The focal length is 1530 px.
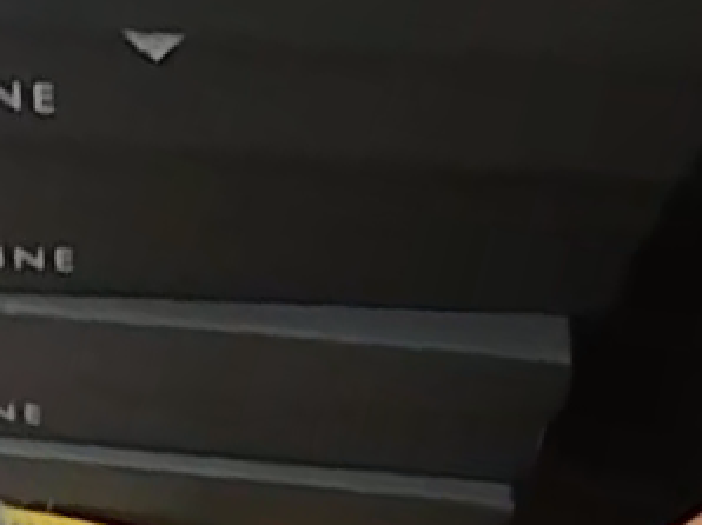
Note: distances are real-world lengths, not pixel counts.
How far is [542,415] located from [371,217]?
132 mm

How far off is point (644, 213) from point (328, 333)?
0.13 meters

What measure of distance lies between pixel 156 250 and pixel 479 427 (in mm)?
157

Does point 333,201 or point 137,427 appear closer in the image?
point 333,201

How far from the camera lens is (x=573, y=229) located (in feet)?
1.76

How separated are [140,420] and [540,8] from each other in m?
0.28

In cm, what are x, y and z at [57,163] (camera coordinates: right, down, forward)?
(-9.9, -3.3, 50.8)

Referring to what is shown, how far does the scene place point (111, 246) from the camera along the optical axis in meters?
0.55

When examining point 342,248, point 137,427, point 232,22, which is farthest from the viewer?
point 137,427

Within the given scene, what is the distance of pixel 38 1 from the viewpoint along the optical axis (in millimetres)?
447

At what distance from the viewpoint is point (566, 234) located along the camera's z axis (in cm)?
54.0

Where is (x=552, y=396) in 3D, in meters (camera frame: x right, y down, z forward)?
(0.078, 0.052, 0.607)

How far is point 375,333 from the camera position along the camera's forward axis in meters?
0.59

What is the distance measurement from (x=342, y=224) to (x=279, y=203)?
0.085 ft

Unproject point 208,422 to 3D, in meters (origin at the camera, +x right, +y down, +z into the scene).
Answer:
(-0.059, 0.067, 0.636)

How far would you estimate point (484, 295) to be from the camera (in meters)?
0.58

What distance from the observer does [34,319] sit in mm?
587

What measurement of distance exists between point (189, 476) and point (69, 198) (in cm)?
18.0

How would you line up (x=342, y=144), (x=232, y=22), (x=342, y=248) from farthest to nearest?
1. (x=342, y=248)
2. (x=342, y=144)
3. (x=232, y=22)

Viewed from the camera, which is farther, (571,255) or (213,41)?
(571,255)

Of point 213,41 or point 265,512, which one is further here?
point 265,512

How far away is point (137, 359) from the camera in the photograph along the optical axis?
1.974 feet

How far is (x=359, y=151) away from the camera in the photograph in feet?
1.64
